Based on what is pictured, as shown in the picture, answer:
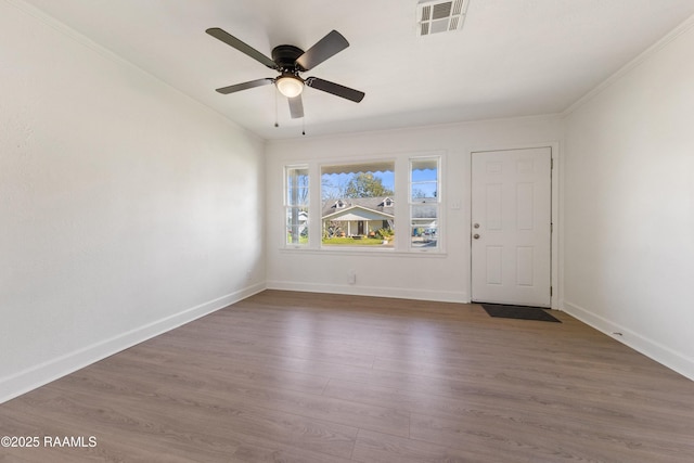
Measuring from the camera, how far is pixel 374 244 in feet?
13.7

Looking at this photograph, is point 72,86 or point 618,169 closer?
point 72,86

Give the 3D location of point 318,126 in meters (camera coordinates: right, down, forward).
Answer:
(-0.43, -1.56, 3.78)

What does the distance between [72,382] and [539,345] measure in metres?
3.79

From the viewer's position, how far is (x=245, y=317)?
3.11m

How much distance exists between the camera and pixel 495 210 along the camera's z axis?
3.59 m

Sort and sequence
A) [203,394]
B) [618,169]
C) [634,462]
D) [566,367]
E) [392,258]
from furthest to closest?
[392,258]
[618,169]
[566,367]
[203,394]
[634,462]

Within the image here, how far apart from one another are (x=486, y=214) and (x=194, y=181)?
12.7 ft

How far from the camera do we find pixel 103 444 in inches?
51.2

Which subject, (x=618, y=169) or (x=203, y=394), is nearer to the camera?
(x=203, y=394)

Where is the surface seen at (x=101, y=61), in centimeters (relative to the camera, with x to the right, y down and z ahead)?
(-206, -143, 213)

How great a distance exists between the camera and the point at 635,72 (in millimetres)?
2287

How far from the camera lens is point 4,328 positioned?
64.2 inches

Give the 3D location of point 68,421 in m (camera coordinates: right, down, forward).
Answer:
(-1.58, 1.08, 1.45)

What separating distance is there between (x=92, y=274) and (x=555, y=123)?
5338 mm

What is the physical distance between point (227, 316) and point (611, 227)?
14.3 feet

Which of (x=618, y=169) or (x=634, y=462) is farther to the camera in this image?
(x=618, y=169)

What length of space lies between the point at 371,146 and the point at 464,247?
6.86 feet

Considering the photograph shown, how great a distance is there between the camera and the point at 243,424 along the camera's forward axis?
1.42 metres

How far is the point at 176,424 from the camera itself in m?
1.42

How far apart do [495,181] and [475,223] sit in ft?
2.12

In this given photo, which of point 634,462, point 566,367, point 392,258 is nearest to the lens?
point 634,462

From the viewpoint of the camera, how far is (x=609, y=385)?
1.76 metres
